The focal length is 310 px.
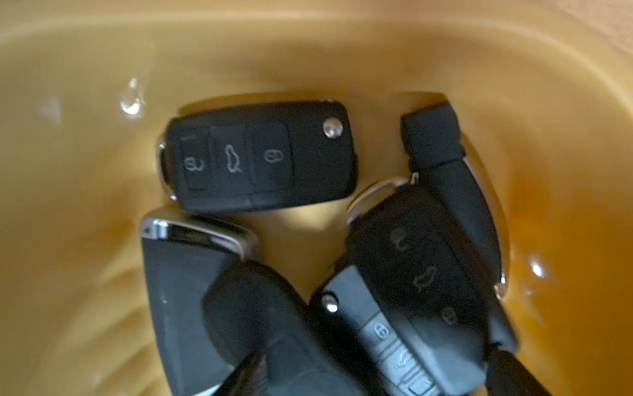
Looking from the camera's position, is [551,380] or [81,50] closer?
[81,50]

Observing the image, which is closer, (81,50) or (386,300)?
(81,50)

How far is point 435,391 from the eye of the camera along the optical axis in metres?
0.115

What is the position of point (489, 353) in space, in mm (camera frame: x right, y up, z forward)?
(54, -45, 90)

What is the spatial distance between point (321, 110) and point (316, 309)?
0.217 ft

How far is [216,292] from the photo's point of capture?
4.48 inches

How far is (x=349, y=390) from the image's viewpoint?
0.104 metres

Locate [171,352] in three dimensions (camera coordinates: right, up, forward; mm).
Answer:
(-51, -52, 127)

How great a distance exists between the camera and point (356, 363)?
0.376 feet

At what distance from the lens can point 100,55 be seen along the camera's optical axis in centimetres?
7.8

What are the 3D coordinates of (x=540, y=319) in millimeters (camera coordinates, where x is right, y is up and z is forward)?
(82, -42, 104)

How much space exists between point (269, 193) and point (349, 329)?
54 millimetres

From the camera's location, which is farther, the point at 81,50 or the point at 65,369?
the point at 65,369

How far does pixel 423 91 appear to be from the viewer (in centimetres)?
10.6

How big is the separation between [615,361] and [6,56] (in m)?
0.155

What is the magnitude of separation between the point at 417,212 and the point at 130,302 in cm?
10.8

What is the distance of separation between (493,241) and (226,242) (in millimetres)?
94

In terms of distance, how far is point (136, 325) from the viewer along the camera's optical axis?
132 mm

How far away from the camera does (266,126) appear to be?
0.357ft

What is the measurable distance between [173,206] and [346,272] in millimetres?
67

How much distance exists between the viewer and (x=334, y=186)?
0.360ft
